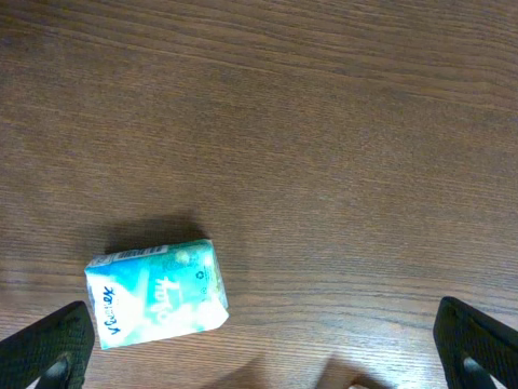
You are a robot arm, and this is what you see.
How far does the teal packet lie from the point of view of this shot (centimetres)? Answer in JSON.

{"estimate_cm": 20.1}

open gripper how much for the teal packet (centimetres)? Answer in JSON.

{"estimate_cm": 5.3}

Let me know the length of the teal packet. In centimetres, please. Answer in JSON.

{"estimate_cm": 7.5}

